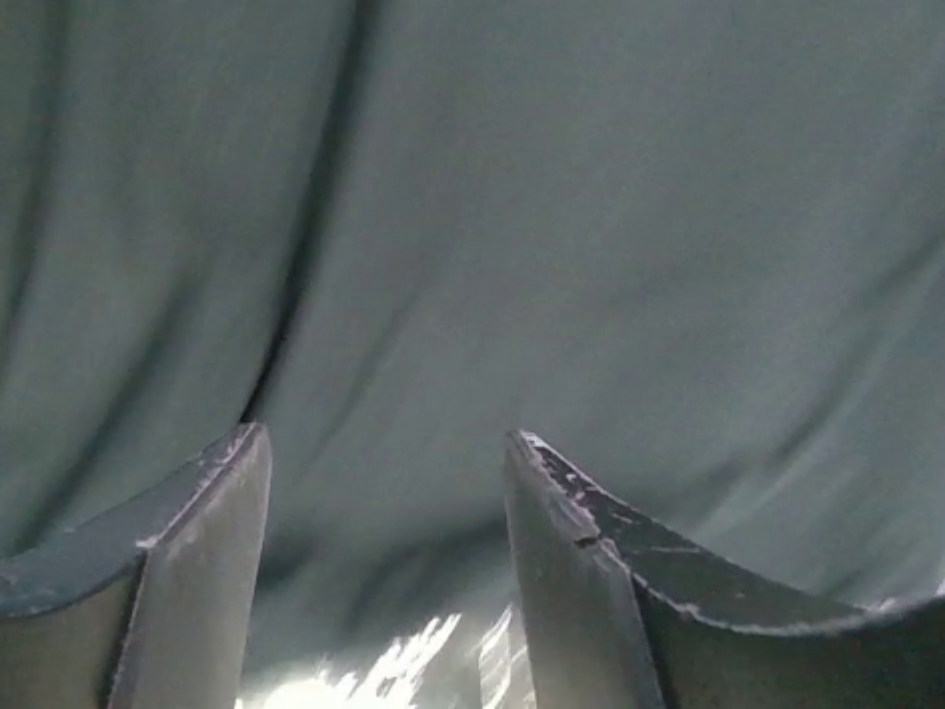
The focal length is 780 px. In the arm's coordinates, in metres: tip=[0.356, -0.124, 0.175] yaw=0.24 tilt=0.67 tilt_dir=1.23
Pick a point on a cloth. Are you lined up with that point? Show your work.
Cloth: at (553, 161)
Spot straight below the gripper: (216, 274)
Error right in the picture ≈ 0.147 m
Error up in the picture ≈ 0.037 m
Picture right, in the arm's axes = (cos(yaw), sin(yaw)) = (cos(0.24), sin(0.24)) = (0.971, 0.238)
Picture up, in the arm's axes = (-sin(yaw), cos(yaw)) = (-0.238, 0.971)
Move = error right × picture right + error up × picture up = 0.147 × (0.971, 0.238) + 0.037 × (-0.238, 0.971) = (0.134, 0.071) m
Target = tip + move = (0.356, -0.124) + (0.134, 0.071) = (0.490, -0.053) m
Distance to move = √(0.134² + 0.071²) = 0.152 m
Lined up (within 0.02 m)? 0.152 ≥ 0.02, so no
